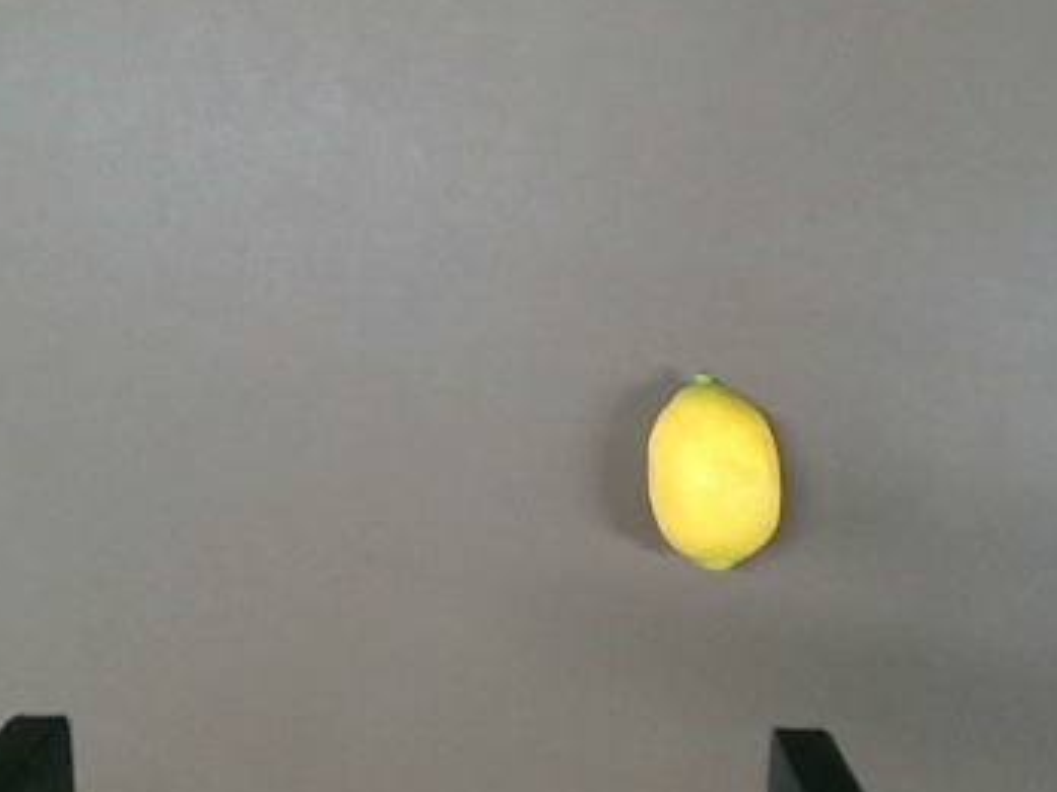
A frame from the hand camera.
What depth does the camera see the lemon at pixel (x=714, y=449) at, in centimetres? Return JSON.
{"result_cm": 54.6}
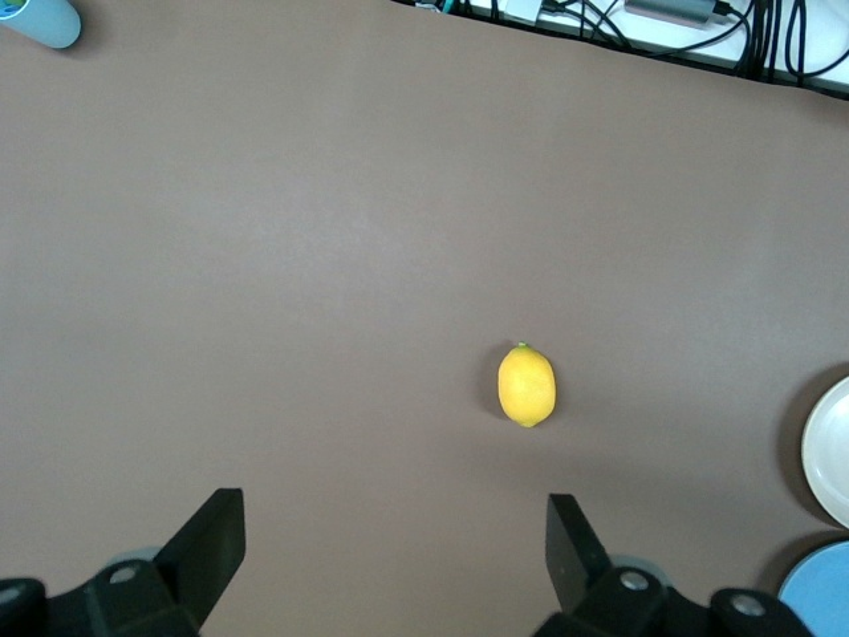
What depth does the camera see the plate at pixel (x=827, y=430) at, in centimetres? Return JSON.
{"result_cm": 57.9}
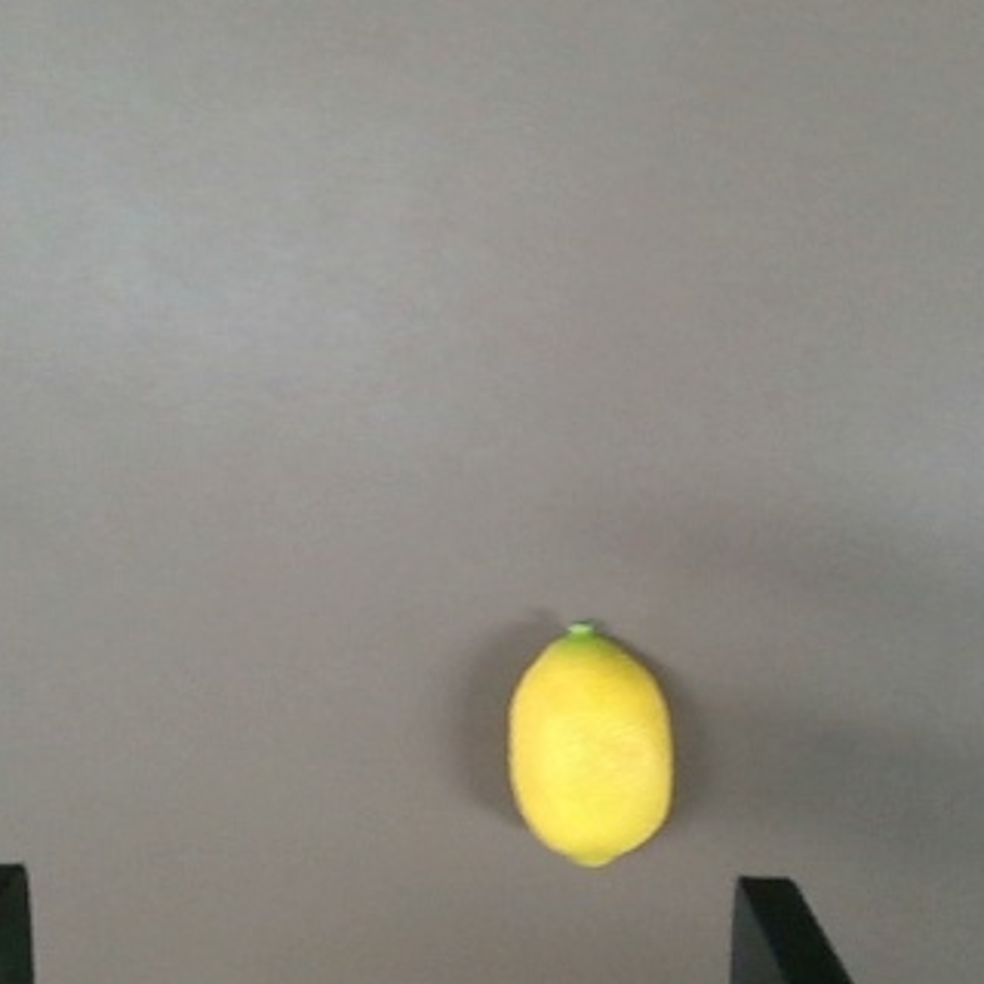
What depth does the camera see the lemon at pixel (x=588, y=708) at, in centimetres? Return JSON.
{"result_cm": 44.7}
